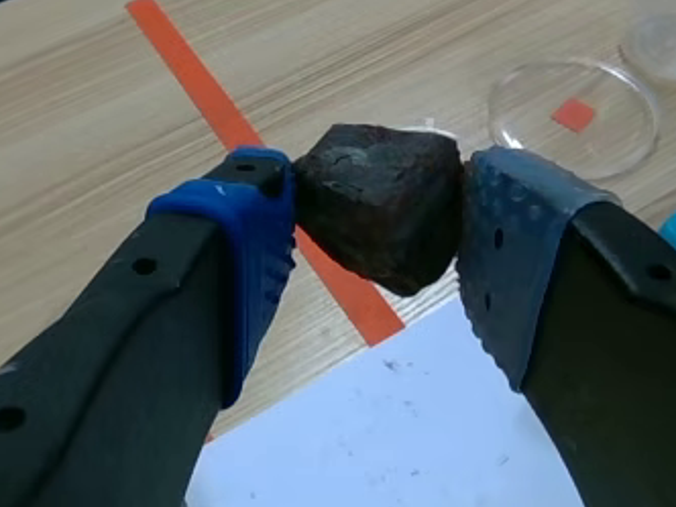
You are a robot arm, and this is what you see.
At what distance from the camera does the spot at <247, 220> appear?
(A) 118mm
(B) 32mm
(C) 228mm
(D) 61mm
(A) 118mm
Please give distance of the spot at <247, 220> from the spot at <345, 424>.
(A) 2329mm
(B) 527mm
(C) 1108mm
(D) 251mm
(D) 251mm
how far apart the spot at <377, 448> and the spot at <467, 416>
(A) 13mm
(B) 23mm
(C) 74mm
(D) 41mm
(D) 41mm
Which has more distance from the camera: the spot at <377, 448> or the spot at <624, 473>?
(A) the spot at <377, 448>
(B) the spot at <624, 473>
(A) the spot at <377, 448>
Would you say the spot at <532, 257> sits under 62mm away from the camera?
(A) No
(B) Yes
(A) No
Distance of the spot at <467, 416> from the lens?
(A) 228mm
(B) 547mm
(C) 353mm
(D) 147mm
(C) 353mm
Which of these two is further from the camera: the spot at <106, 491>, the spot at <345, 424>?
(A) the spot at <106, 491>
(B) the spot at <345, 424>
(B) the spot at <345, 424>
